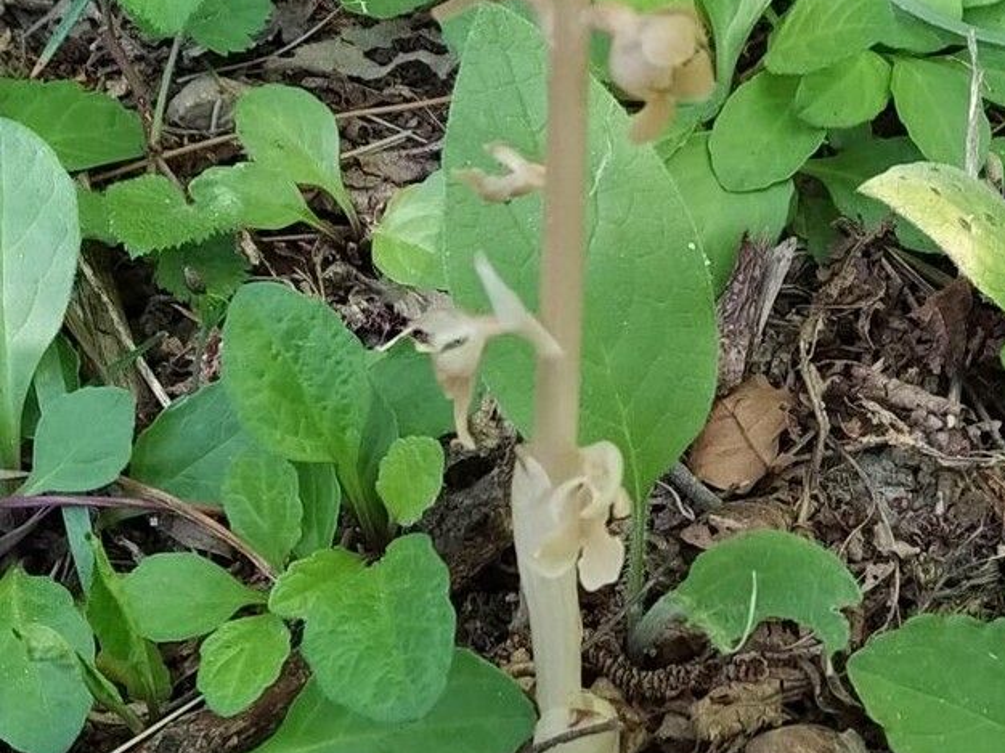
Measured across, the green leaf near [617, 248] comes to 4 cm.
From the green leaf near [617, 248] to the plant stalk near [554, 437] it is 7 cm.
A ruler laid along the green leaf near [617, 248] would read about 8 cm.
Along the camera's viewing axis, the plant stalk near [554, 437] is 33 cm out.
